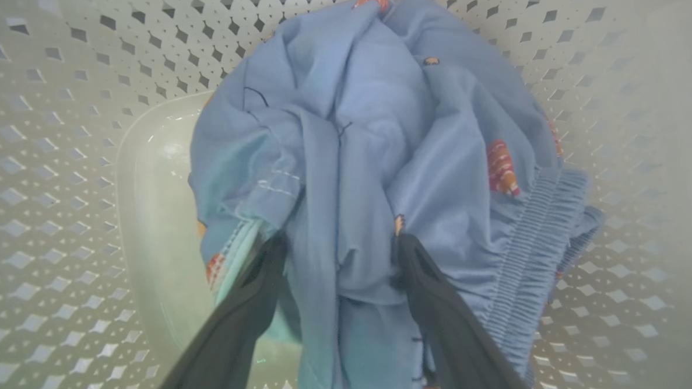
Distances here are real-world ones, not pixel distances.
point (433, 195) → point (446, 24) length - 8.5 centimetres
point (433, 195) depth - 8.8 centimetres
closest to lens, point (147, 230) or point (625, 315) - point (625, 315)
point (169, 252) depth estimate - 16.5 centimetres
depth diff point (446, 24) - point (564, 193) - 3.2 centimetres
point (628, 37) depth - 11.3 centimetres
